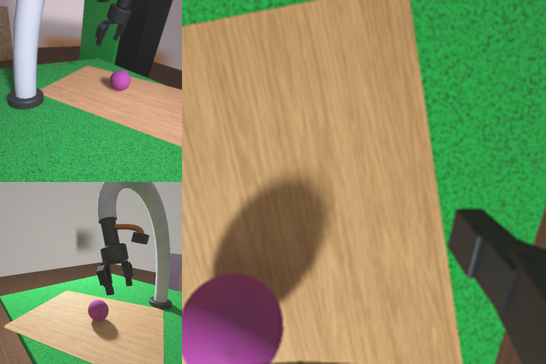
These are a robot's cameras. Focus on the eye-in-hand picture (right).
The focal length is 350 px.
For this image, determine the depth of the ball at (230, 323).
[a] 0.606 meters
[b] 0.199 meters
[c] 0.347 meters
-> [b] 0.199 meters
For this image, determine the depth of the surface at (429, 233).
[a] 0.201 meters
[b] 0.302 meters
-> [b] 0.302 meters
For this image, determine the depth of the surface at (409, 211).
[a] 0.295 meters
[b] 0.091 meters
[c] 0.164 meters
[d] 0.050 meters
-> [a] 0.295 meters
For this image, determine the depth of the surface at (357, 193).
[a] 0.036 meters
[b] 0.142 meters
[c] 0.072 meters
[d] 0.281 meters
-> [d] 0.281 meters
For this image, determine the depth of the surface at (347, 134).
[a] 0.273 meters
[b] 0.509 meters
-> [a] 0.273 meters
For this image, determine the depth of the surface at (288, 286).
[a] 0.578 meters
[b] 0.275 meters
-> [b] 0.275 meters
